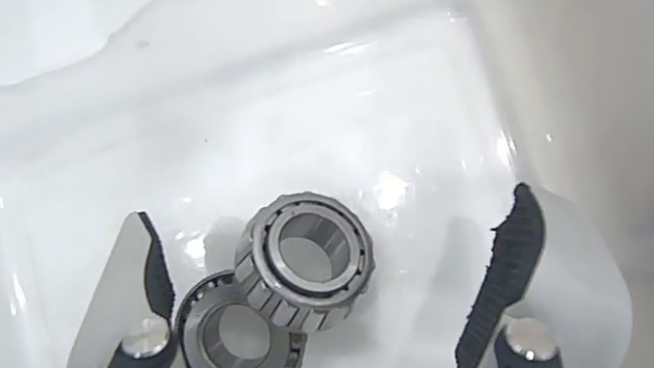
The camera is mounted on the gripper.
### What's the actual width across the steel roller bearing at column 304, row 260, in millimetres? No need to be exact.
Roughly 34mm.

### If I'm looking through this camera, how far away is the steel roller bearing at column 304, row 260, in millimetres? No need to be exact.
Roughly 131mm.

